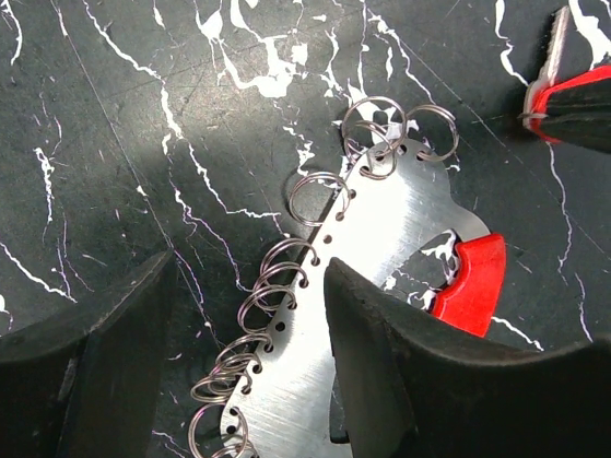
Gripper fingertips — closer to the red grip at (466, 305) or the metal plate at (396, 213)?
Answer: the metal plate
